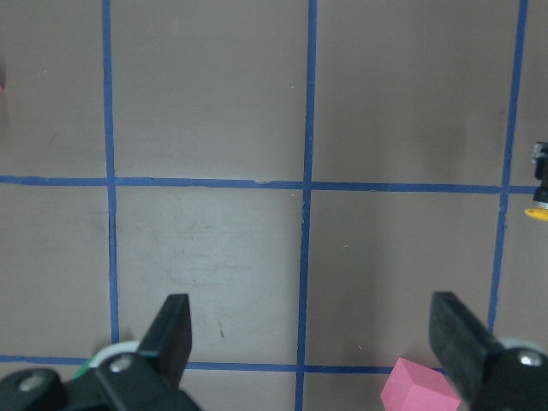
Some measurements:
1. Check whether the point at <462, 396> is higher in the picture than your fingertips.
no
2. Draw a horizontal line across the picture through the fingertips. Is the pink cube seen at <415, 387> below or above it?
below
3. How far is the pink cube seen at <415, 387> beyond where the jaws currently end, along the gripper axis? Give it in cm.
25.2
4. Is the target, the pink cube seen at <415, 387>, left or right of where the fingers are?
right
